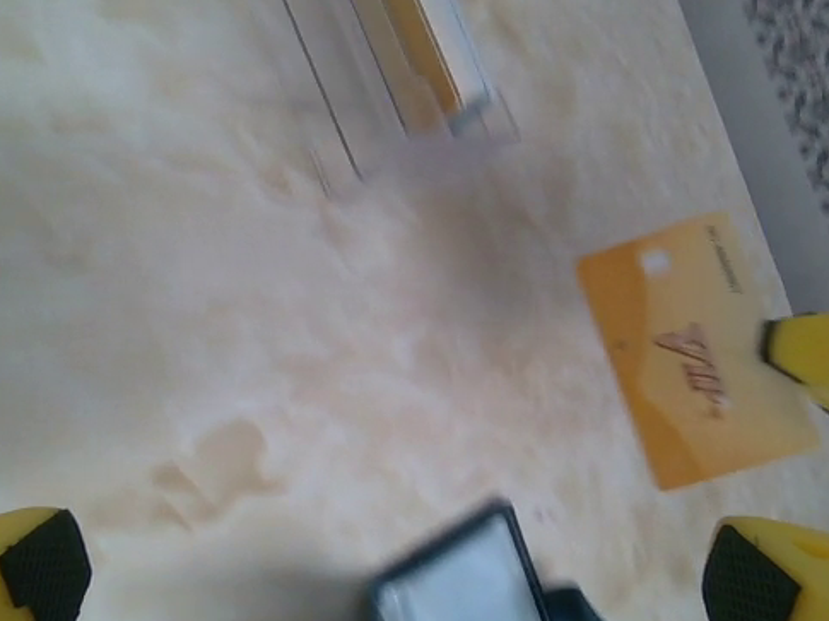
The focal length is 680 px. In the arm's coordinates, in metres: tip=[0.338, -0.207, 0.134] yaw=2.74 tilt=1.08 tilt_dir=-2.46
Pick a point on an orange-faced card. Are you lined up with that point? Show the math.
Orange-faced card: at (416, 4)
Where the gripper would land, going straight down: (85, 574)
Error right in the picture ≈ 0.053 m
Error up in the picture ≈ 0.187 m
Picture right, in the arm's axes = (cos(yaw), sin(yaw)) = (cos(2.74), sin(2.74)) = (-0.920, 0.391)
Picture up, in the arm's axes = (-sin(yaw), cos(yaw)) = (-0.391, -0.920)
Move = error right × picture right + error up × picture up = 0.053 × (-0.920, 0.391) + 0.187 × (-0.391, -0.920) = (-0.122, -0.151) m
New position = tip + move = (0.338, -0.207) + (-0.122, -0.151) = (0.216, -0.358) m
Distance to move = √((-0.122)² + (-0.151)²) = 0.194 m
Lined up (within 0.02 m)? 0.194 ≥ 0.02, so no
